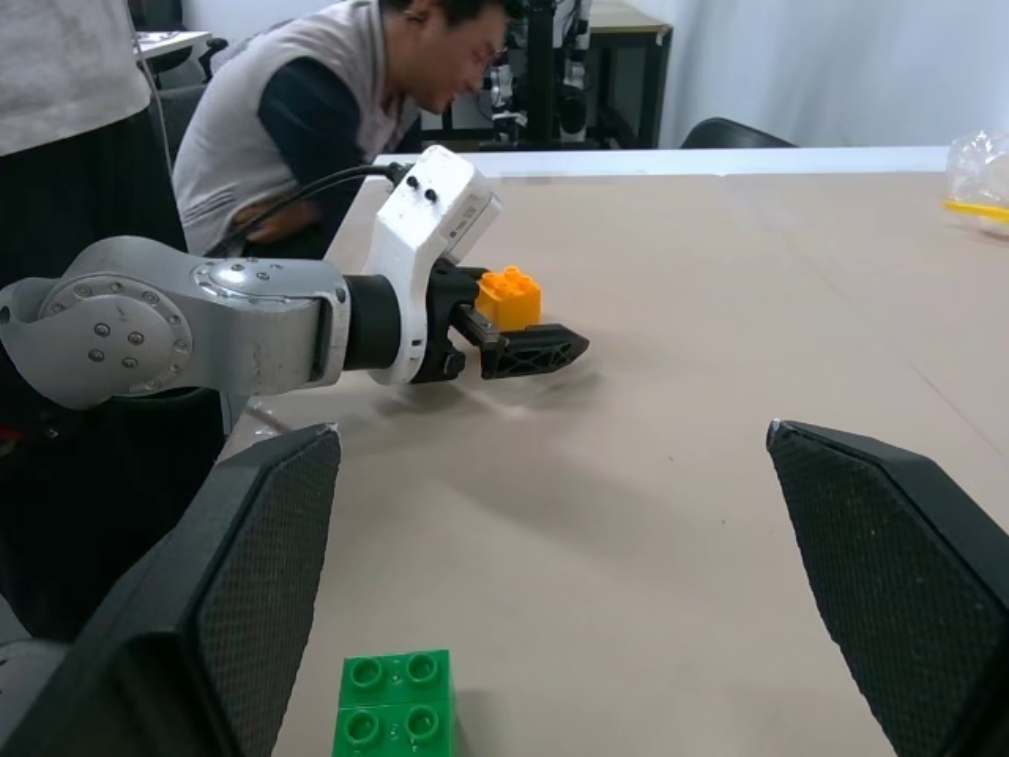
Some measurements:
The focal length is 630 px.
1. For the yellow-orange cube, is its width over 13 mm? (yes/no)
Yes.
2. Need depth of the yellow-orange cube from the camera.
Roughly 320 mm.
